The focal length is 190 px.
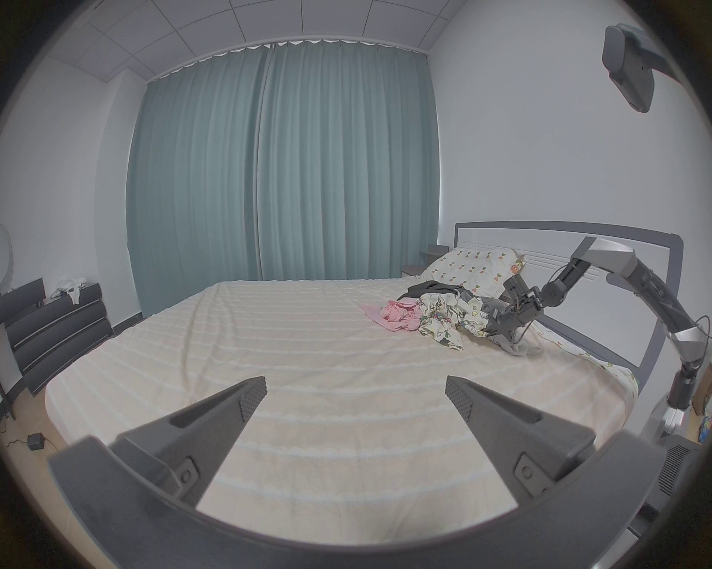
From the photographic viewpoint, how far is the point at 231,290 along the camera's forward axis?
1.202m

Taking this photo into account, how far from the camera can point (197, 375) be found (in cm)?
39.0

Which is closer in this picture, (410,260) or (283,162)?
(283,162)

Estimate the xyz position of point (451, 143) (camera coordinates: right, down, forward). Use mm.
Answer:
(843, -1243, 1346)

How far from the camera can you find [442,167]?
1548 mm

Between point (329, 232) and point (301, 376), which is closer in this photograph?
point (301, 376)

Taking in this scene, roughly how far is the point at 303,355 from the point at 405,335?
1.139 feet

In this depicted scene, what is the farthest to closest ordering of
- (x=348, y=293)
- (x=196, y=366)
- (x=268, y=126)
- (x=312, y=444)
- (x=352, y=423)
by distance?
(x=268, y=126) → (x=348, y=293) → (x=196, y=366) → (x=352, y=423) → (x=312, y=444)

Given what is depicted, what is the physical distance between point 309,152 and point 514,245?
165.7 cm

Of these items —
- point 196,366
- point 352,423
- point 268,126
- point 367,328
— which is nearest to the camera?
point 352,423

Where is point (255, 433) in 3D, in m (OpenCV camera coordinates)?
(-0.187, 0.280, 0.278)

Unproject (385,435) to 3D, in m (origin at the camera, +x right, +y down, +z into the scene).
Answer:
(0.056, 0.277, 0.293)

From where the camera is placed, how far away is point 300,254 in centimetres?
161.7

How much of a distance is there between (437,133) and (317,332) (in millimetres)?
2075

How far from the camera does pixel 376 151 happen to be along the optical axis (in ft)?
4.916

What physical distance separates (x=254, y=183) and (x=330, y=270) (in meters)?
1.021

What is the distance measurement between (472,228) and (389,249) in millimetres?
747

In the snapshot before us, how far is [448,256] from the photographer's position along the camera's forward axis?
1314mm

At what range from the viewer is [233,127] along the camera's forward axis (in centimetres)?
123.4

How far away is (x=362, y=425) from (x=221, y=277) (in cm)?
180.0

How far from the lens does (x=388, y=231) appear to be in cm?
169.8

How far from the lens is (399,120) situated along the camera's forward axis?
4.764ft

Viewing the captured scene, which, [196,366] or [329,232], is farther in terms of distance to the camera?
[329,232]
